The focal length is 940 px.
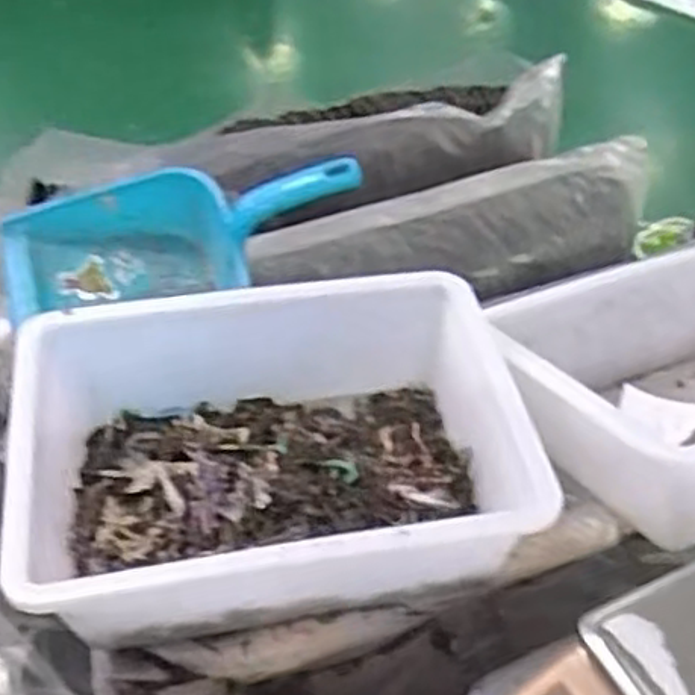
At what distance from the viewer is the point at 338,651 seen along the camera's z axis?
2.111 feet

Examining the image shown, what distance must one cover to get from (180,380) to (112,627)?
0.23m

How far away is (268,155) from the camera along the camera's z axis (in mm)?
1081

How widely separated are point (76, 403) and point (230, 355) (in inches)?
5.07

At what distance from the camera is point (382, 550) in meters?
0.57

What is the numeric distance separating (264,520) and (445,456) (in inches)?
6.10

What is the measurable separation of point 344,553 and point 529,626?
197 mm

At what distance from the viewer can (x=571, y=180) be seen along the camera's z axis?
1070 millimetres

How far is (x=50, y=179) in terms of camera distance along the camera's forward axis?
1.07 metres

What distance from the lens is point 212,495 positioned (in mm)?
702

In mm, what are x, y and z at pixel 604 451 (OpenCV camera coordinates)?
(185, 75, 664)

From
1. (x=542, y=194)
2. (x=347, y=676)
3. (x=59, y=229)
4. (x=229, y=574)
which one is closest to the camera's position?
(x=229, y=574)

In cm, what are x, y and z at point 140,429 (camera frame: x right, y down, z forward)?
(-16.7, 6.7, 76.1)

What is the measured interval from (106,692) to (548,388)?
38.2cm

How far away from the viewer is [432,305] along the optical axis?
77.3cm

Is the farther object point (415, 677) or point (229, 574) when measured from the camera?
point (415, 677)

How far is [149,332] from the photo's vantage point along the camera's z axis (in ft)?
2.46

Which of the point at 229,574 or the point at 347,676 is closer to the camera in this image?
the point at 229,574

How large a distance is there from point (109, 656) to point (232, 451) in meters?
0.18

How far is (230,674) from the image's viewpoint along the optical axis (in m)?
0.62

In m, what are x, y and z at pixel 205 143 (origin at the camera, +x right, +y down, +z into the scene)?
(-0.154, -0.220, 1.056)

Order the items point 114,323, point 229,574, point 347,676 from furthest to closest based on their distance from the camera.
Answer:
1. point 114,323
2. point 347,676
3. point 229,574

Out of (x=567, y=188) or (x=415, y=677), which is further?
(x=567, y=188)
